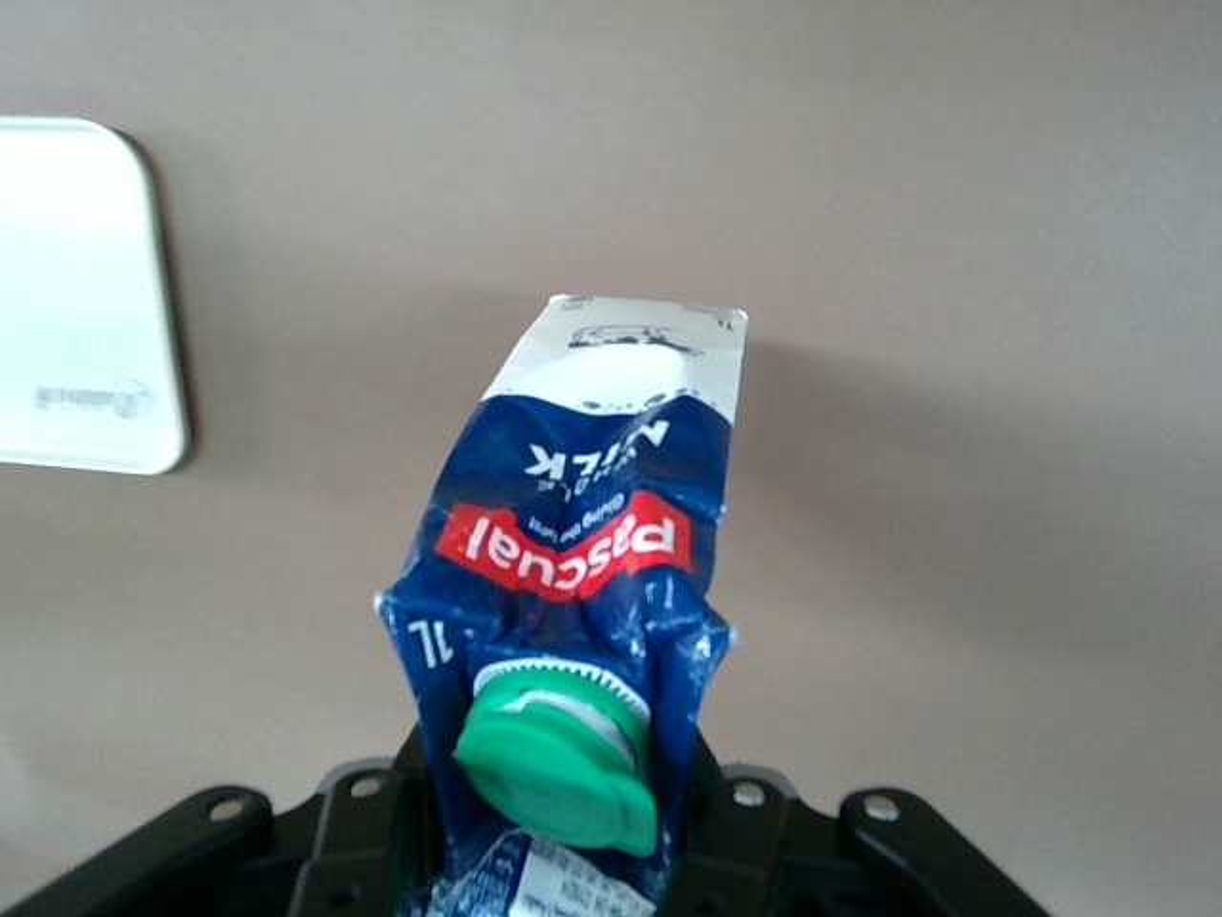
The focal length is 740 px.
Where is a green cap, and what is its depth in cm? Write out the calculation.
Location: (554, 744)
Edges: (466, 722), (642, 779)
Span in pixels = sqrt((642 - 466)^2 + (779 - 722)^2) = 185 px
True span ≈ 3.0 cm
Depth = focal length * true span / span in pixels = 740 * 3.0 / 185 = 12.0 cm
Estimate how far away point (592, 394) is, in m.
0.189
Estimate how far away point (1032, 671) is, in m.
0.451
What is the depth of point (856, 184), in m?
0.381
